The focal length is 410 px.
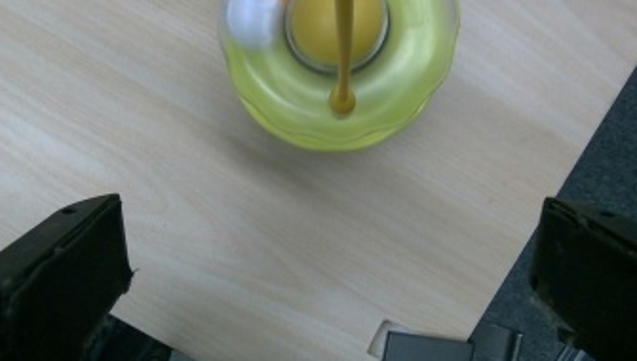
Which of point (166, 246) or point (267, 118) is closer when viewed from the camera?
point (267, 118)

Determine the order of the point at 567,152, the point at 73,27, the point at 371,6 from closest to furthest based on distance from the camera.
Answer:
the point at 371,6
the point at 73,27
the point at 567,152

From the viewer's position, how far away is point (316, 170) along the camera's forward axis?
20.4 centimetres

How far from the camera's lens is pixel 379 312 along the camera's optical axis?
212mm

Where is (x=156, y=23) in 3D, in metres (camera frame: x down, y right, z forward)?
(-0.075, -0.078, 0.193)

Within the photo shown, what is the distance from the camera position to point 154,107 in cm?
19.6

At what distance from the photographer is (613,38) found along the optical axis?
211 millimetres

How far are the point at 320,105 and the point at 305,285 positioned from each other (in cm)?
10.0

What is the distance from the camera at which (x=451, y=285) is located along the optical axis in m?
0.214

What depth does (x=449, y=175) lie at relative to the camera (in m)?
0.210

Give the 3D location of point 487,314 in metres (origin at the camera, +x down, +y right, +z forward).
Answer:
(0.292, 0.367, 0.923)

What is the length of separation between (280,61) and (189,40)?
0.074 meters

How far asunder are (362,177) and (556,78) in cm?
10.7

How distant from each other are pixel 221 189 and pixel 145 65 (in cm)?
7.0

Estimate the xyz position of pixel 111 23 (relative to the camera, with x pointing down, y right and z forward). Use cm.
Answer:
(-7.5, -10.0, 19.1)

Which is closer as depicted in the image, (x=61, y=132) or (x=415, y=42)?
(x=415, y=42)

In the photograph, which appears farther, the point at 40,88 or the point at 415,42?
the point at 40,88

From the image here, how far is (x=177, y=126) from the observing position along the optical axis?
7.78 inches

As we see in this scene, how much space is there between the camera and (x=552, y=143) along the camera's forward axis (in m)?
0.213

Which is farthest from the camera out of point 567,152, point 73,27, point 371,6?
point 567,152

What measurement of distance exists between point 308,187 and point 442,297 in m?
0.088

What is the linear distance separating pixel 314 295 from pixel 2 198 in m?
0.163

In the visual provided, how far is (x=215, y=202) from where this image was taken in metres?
0.202
